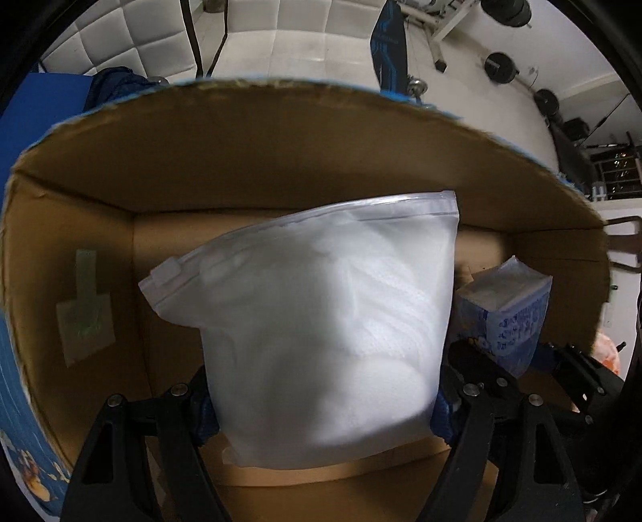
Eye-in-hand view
Work out how far the white bag at (313, 321) is from the camera's viewpoint.
Answer:
~7.7 cm
Could you check if the spot at pixel (240, 432) is closer to the camera than 20 cm?
Answer:
yes
Report the depth value at the spot at pixel (386, 261).
Answer:
~8.0 cm
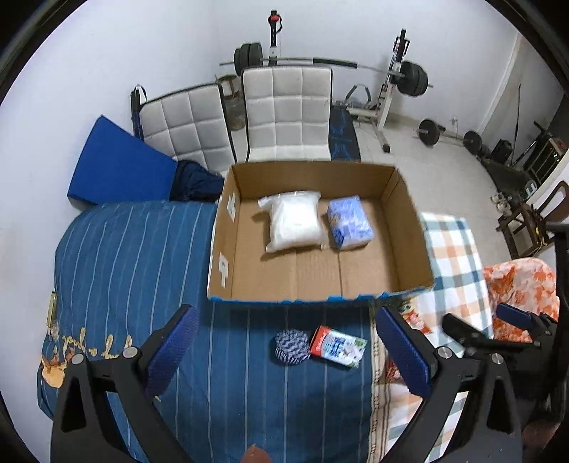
Work out how far the spot at pixel (100, 264) is from the camera's viewpoint.
Answer:
~45.7 cm
Could you check if the knitted ball at (291, 346) is closer to the camera than 50 cm?
Answer:
yes
Report the depth value at the blue pack at (350, 223).
Answer:
~42.8 cm
